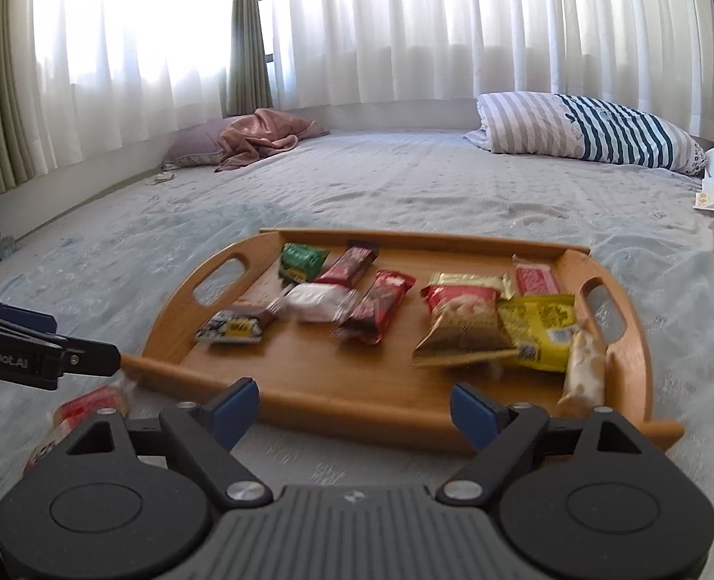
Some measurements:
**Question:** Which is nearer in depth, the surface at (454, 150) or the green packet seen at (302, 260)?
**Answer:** the green packet seen at (302, 260)

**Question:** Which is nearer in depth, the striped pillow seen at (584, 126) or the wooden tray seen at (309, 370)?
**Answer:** the wooden tray

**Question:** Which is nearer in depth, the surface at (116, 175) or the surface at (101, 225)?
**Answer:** the surface at (101, 225)

